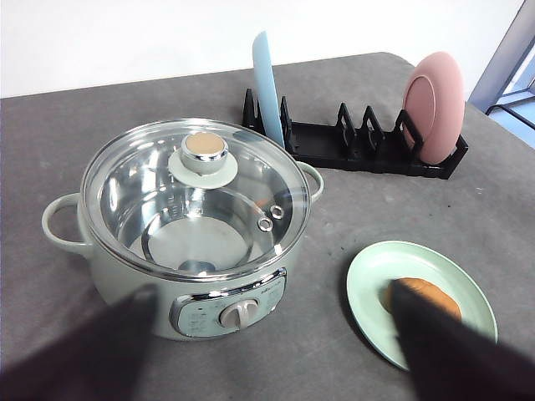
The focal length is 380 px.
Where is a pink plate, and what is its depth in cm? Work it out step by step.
Location: (433, 99)
Edges: (428, 55), (439, 162)
Span in pixels = √((439 − 428)² + (162 − 55)²) = 108 px
True span ≈ 18.5 cm
Depth = focal length × true span ÷ span in pixels = 380 × 18.5 ÷ 108 = 65.1 cm
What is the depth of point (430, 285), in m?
0.490
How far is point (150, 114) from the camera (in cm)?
72.2
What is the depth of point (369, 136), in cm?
73.2
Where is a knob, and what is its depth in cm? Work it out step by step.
Location: (236, 315)
Edges: (220, 314), (255, 314)
Span in pixels = 255 − 220 = 35 px
True span ≈ 3.5 cm
Depth = focal length × true span ÷ span in pixels = 380 × 3.5 ÷ 35 = 38.0 cm
